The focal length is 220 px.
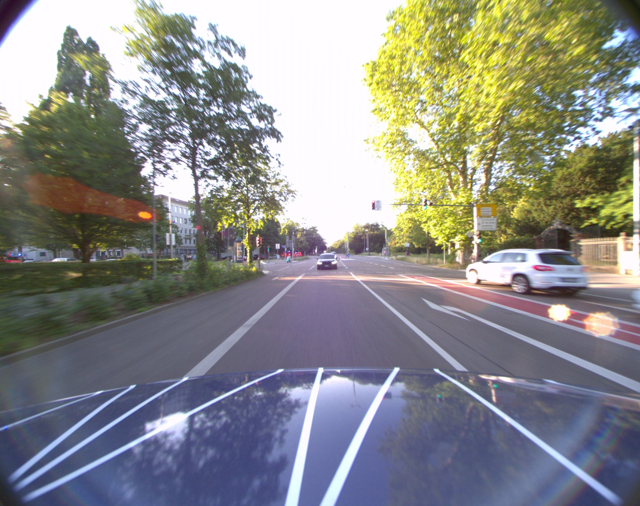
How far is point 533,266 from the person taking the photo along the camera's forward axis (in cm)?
781

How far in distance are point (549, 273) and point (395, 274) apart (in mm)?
9302

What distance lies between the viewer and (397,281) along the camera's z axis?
490 inches

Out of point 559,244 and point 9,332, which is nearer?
point 9,332

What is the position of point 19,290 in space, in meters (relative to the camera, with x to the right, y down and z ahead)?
(-11.23, 1.30, 8.37)

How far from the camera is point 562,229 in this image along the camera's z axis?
28360 millimetres

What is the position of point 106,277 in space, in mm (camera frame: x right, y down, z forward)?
(-10946, 1131, 11450)

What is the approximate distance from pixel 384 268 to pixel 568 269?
15.0 meters

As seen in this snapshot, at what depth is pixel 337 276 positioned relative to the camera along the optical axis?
1529 cm

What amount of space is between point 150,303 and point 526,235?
42.8 meters

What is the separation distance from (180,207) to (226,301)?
74337 mm

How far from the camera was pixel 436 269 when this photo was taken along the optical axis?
68.3ft

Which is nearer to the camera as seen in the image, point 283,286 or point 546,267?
point 546,267

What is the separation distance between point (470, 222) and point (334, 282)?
55.6 ft

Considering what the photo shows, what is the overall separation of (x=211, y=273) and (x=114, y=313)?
415 cm

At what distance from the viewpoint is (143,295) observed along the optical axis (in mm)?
7002

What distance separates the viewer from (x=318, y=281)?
43.4 feet

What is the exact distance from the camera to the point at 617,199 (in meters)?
13.0

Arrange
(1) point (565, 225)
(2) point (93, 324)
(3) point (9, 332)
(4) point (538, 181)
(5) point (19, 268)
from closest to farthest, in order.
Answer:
1. (3) point (9, 332)
2. (2) point (93, 324)
3. (5) point (19, 268)
4. (4) point (538, 181)
5. (1) point (565, 225)

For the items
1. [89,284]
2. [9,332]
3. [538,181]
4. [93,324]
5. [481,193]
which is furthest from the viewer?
[481,193]

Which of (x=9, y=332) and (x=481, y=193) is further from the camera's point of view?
(x=481, y=193)

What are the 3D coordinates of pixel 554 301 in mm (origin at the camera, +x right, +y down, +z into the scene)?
(7862, 1545, 7573)

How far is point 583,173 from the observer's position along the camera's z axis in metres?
27.7
